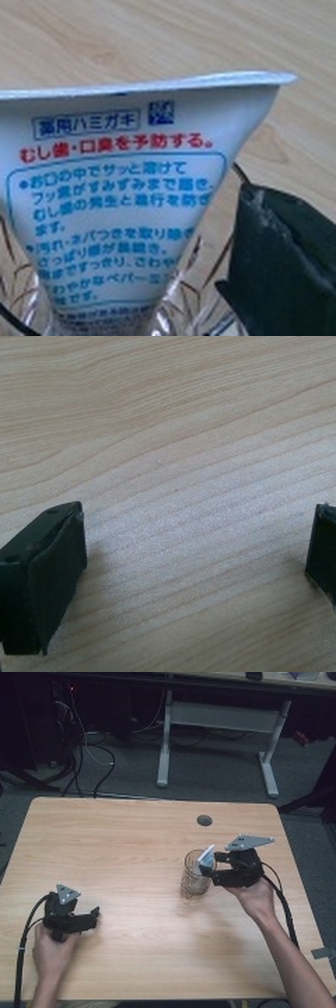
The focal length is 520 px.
Q: Which sits further from the lens, point <65, 165> or point <289, 89>? Return JSON.
A: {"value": "point <289, 89>"}
Q: From the camera, how far is the white toothpaste tube at <120, 194> (centimetres)? Return JSON.
A: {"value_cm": 9.9}
Q: Which is more close to camera, point <5, 1> or point <125, 213>? Return JSON.
A: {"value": "point <125, 213>"}
Q: Please tell me the depth of point <237, 110> as seen from the camera. Answer in centimetres. Return JSON.
A: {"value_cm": 9.6}
Q: Is point <67, 101> at less than 20 cm from the camera? Return JSON.
A: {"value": true}
